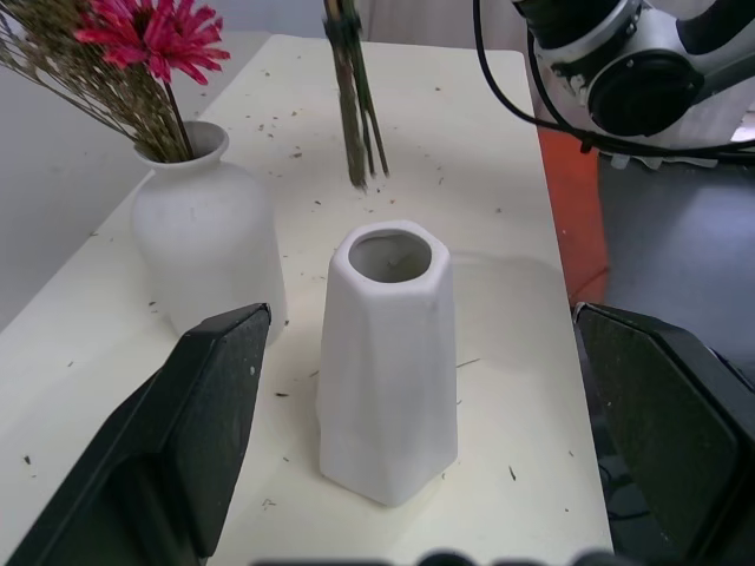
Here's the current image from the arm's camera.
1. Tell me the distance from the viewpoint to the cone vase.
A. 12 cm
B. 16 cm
B.
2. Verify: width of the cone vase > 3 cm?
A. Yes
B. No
A.
